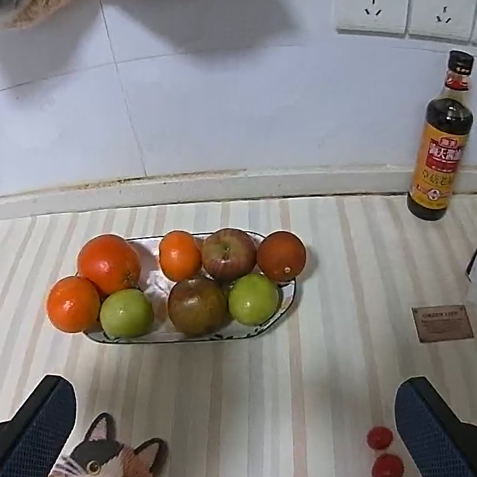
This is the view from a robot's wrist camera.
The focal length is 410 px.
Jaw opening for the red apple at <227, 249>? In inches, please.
My estimate is 2.4 inches.
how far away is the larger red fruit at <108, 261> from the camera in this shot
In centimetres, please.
It's about 45.1 centimetres away.
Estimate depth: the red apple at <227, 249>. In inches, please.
Roughly 17.9 inches.
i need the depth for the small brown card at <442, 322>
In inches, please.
The camera is 17.5 inches from the small brown card at <442, 322>.
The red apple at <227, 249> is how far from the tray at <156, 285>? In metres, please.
Close to 0.110 metres.
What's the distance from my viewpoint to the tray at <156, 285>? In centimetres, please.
I'd say 50.6 centimetres.
